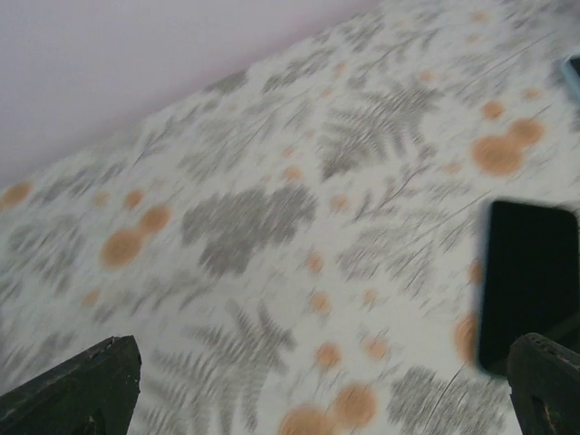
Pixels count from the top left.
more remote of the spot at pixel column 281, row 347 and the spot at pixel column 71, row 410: The spot at pixel column 281, row 347.
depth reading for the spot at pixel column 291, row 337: 31.0 centimetres.
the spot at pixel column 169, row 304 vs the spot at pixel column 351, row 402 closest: The spot at pixel column 351, row 402.
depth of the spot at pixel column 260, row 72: 46.4 centimetres.
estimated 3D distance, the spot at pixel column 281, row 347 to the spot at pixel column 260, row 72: 31.4 centimetres.
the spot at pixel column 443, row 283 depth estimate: 30.6 centimetres.
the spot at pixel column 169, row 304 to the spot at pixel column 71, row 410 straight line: 28.2 centimetres.
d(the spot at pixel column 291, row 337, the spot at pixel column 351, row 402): 6.5 centimetres.
